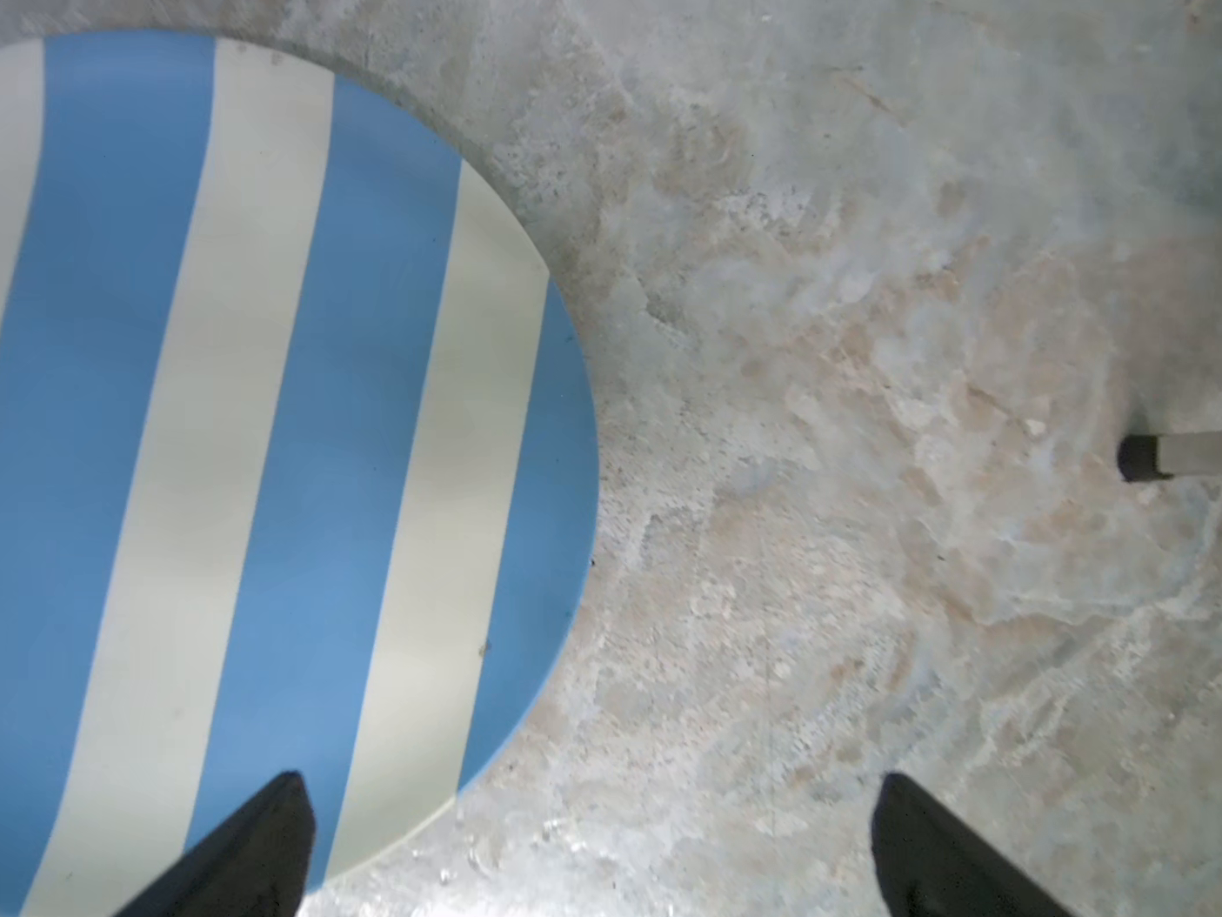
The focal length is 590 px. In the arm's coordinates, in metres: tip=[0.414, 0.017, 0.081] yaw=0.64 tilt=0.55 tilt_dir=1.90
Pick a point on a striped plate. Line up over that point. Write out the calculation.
Striped plate: pixel (182, 447)
Spot straight below the gripper: (541, 679)
Error right in the picture ≈ -0.092 m
Error up in the picture ≈ 0.059 m
Picture right, in the arm's axes = (cos(yaw), sin(yaw)) = (cos(0.64), sin(0.64)) = (0.802, 0.597)
Picture up, in the arm's axes = (-sin(yaw), cos(yaw)) = (-0.597, 0.802)
Move = error right × picture right + error up × picture up = -0.092 × (0.802, 0.597) + 0.059 × (-0.597, 0.802) = (-0.109, -0.008) m
Goal = tip + move = (0.414, 0.017) + (-0.109, -0.008) = (0.305, 0.009) m
Length of the move = √((-0.109)² + (-0.008)²) = 0.109 m
Lined up to begin with (within 0.02 m)? 0.109 ≥ 0.02, so no
